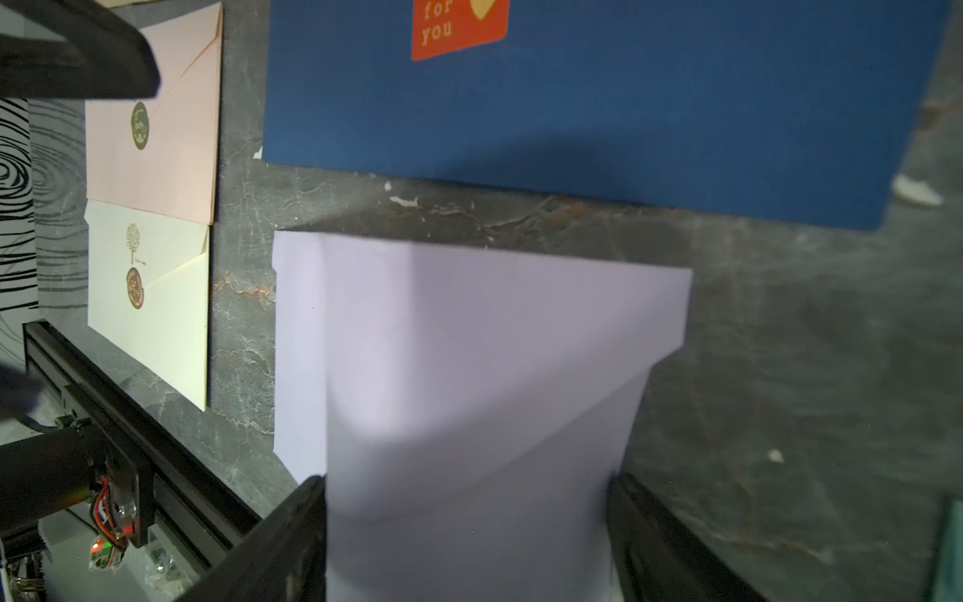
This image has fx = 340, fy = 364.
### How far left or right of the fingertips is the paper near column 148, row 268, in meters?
Close to 0.238 meters to the left.

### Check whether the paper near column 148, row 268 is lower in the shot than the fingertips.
No.

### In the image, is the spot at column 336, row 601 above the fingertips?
No.

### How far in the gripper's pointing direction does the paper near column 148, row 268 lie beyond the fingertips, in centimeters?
Roughly 16.4 centimeters ahead of the tips.

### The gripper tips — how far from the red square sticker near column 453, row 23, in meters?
About 0.138 meters.

